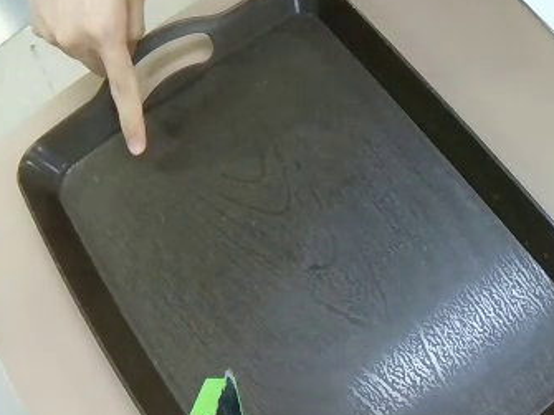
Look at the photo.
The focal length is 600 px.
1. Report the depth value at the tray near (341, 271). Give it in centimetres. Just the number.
39.5
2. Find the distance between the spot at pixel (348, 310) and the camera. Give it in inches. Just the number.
15.2
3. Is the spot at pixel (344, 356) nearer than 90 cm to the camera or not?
yes
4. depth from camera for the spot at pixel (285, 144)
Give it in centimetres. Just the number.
43.2
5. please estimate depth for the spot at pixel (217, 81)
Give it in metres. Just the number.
0.457
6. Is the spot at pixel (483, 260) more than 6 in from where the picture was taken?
yes
